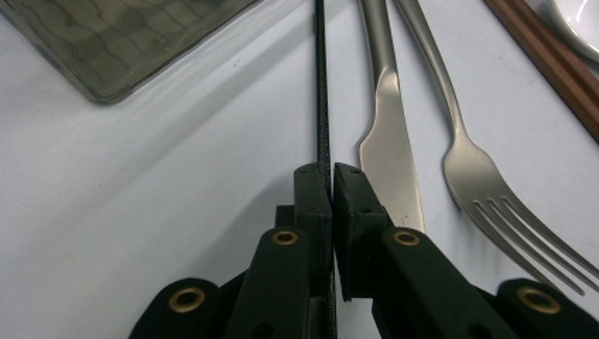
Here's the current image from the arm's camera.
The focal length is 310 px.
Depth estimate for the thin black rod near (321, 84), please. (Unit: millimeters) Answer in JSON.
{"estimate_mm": 134}
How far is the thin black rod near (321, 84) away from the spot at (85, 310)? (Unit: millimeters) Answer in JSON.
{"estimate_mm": 120}
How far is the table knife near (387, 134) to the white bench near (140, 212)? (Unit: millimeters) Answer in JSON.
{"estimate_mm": 100}
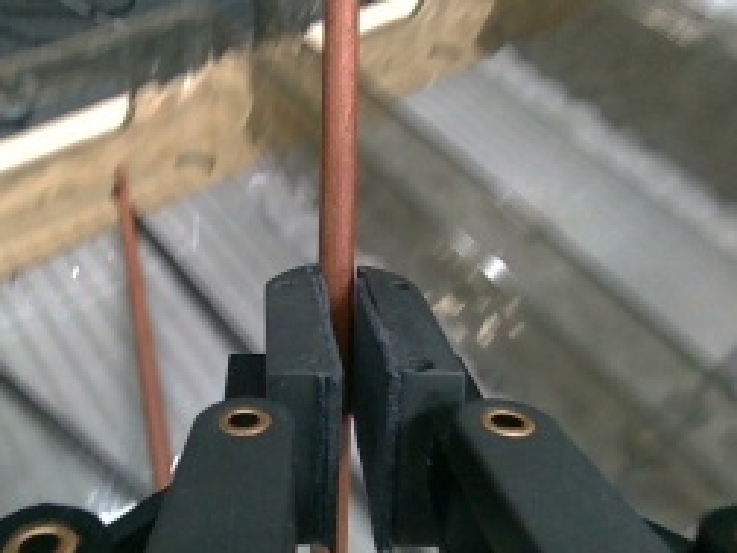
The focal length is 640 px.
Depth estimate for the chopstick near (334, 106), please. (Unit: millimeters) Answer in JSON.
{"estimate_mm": 108}
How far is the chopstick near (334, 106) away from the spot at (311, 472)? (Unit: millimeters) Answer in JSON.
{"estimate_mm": 61}
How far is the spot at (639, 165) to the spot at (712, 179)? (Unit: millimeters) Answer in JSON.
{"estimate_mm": 33}
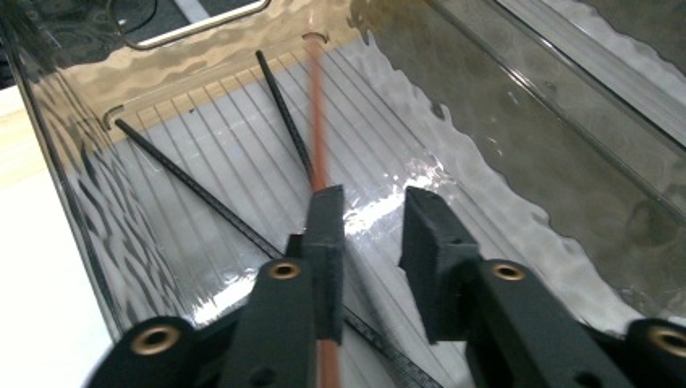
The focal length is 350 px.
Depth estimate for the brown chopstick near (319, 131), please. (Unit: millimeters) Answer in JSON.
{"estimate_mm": 204}
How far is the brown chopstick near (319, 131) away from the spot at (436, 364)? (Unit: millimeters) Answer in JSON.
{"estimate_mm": 134}
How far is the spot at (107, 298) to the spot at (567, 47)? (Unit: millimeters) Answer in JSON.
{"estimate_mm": 309}
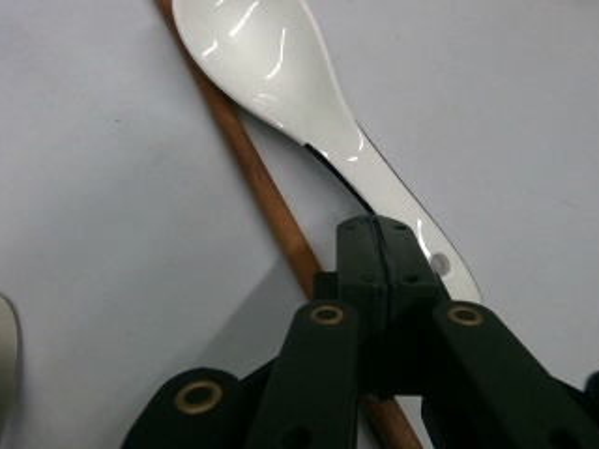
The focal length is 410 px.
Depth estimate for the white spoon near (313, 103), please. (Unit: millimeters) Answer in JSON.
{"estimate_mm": 114}
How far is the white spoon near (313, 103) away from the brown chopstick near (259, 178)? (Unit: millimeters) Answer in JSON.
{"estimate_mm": 26}
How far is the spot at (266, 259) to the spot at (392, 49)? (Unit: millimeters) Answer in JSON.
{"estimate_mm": 97}
